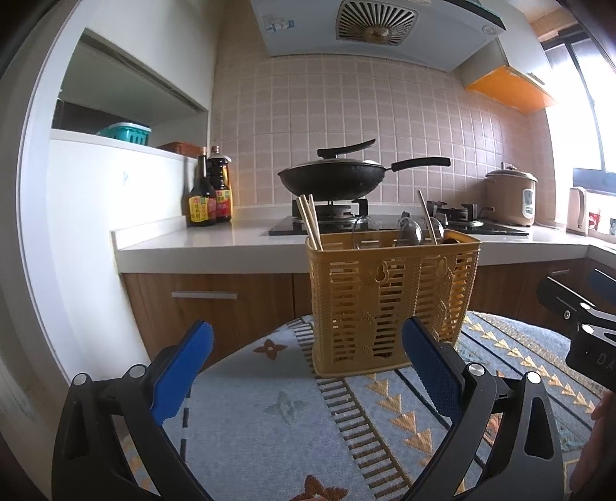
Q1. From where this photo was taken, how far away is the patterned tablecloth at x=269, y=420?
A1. 179 millimeters

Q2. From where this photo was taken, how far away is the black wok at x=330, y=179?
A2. 551 millimeters

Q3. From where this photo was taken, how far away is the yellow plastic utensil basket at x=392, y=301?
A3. 212 millimeters

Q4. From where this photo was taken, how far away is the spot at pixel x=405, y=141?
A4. 876 millimeters

